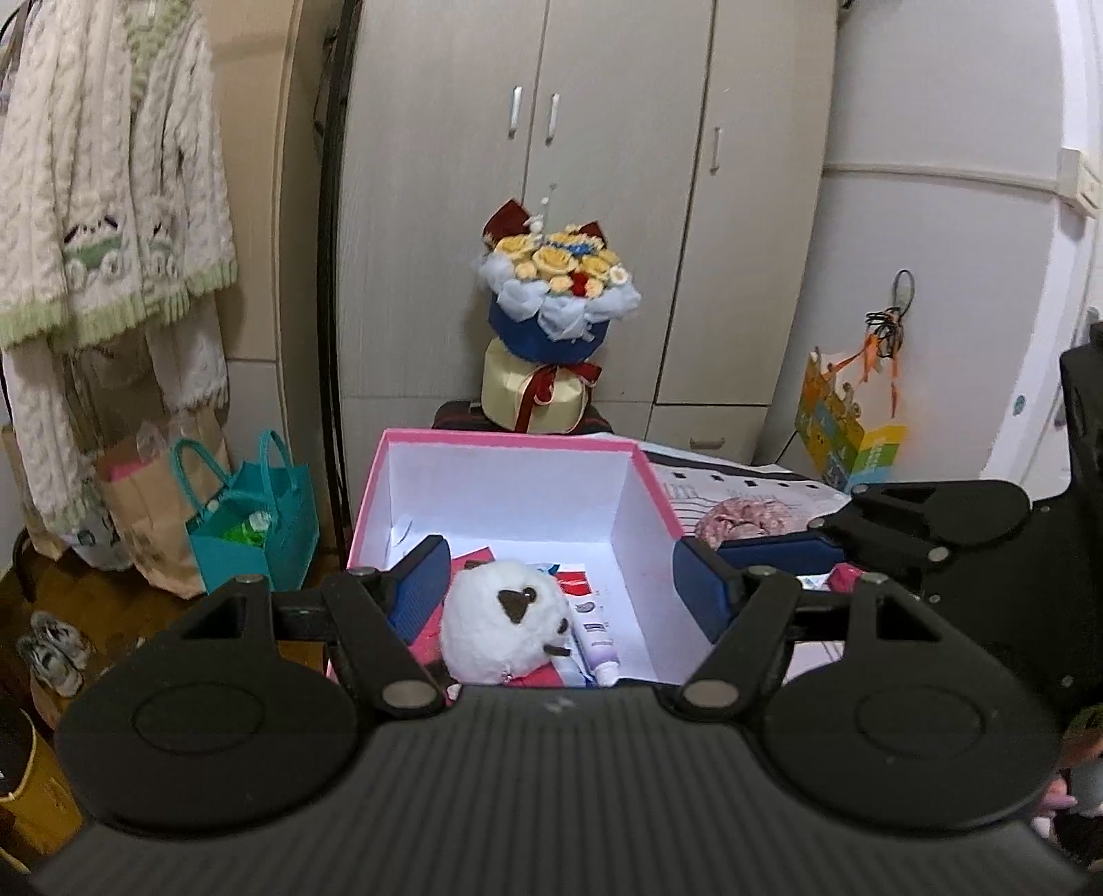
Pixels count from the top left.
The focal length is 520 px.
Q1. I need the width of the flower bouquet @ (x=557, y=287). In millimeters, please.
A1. About 231 mm.

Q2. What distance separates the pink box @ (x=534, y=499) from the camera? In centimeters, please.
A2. 42.9 cm, roughly.

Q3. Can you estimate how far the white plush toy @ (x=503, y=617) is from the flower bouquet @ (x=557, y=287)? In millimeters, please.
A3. Close to 576 mm.

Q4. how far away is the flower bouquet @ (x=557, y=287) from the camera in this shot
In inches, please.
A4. It's roughly 29.5 in from the lens.

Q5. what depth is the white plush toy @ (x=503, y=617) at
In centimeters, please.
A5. 26.4 cm.

